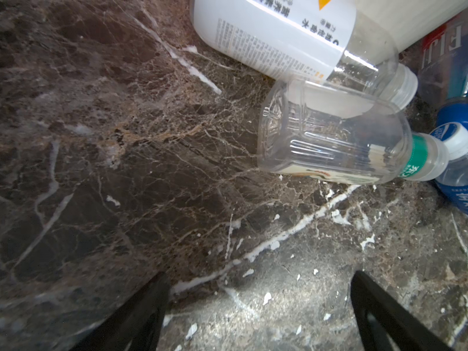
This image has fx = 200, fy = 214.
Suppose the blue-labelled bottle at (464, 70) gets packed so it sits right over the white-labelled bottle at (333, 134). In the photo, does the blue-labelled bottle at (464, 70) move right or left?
left
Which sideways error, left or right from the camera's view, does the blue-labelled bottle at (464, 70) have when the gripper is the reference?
right
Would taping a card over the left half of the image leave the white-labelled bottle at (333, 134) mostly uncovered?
yes
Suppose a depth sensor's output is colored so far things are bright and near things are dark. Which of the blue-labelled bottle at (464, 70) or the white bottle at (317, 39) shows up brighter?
the blue-labelled bottle
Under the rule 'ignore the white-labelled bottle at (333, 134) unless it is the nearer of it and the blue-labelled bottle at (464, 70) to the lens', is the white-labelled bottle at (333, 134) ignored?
no
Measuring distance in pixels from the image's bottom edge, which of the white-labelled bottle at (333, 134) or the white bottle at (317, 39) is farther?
the white bottle
